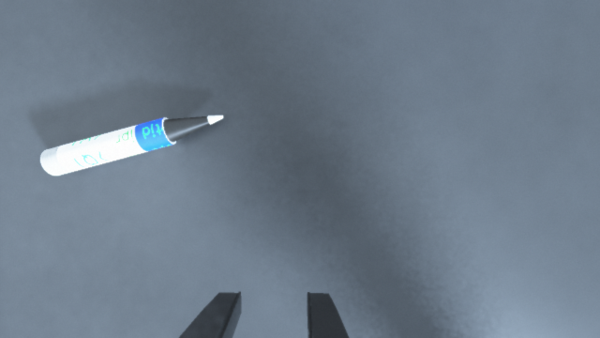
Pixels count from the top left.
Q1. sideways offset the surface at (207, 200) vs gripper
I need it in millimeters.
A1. Left: 54 mm.

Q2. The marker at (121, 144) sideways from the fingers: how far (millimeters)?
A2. Left: 101 mm.

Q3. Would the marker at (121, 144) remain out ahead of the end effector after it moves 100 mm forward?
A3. No.

